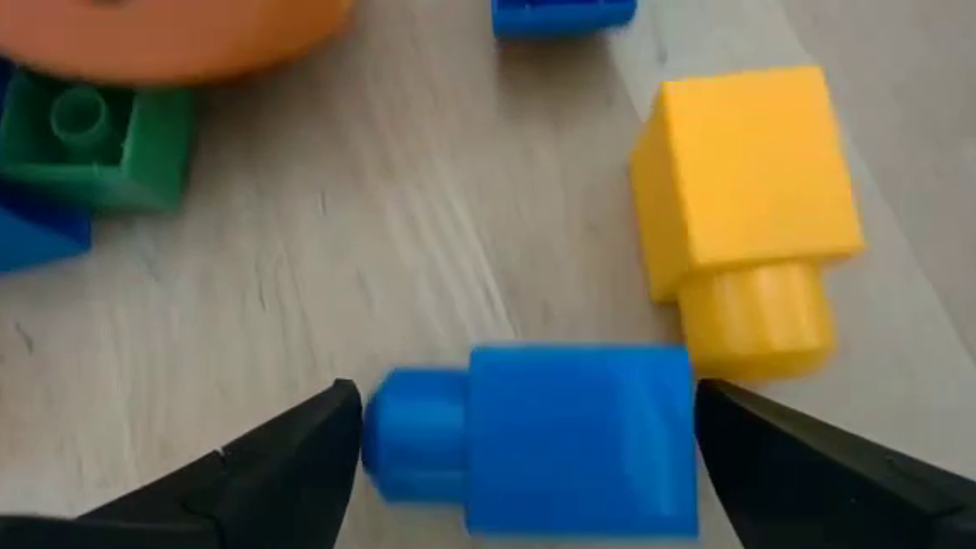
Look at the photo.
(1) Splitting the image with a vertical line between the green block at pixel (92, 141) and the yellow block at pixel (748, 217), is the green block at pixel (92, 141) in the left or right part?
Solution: left
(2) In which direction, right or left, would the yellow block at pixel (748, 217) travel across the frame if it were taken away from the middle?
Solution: right
